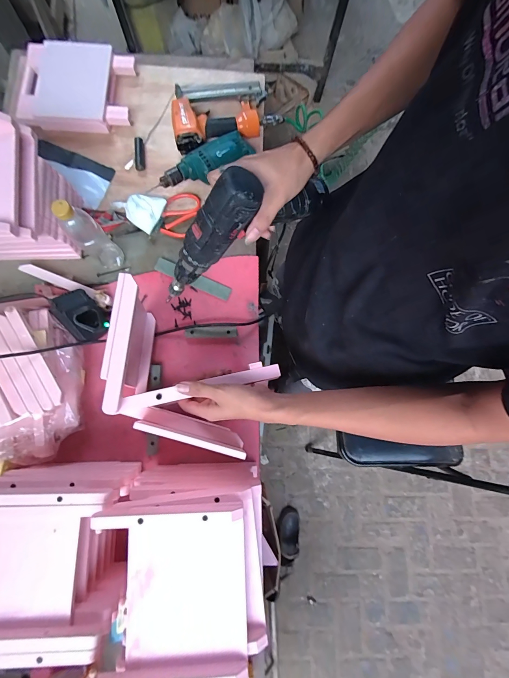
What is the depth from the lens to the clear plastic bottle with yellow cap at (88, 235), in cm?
56.4
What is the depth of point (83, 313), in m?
0.574
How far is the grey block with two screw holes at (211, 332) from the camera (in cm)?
63.0
